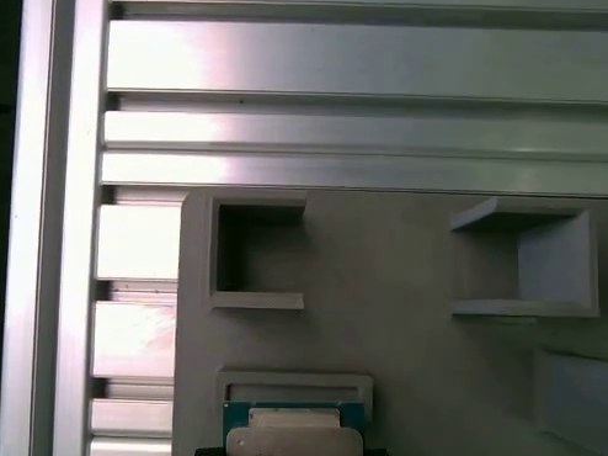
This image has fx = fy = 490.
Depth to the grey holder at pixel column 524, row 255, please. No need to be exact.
Close to 19 cm.
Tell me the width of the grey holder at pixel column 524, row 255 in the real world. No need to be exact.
Looks like 5 cm.
